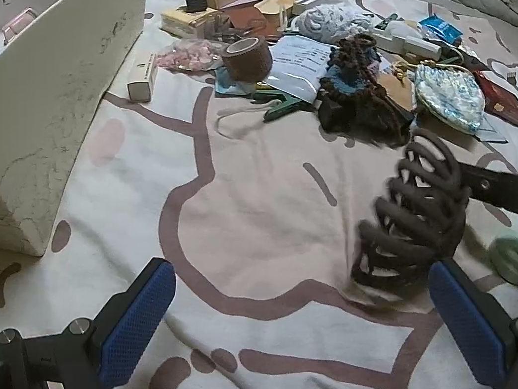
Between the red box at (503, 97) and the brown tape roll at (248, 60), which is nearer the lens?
The brown tape roll
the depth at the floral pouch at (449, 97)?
12.0 inches
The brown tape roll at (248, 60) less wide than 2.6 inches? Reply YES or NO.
YES
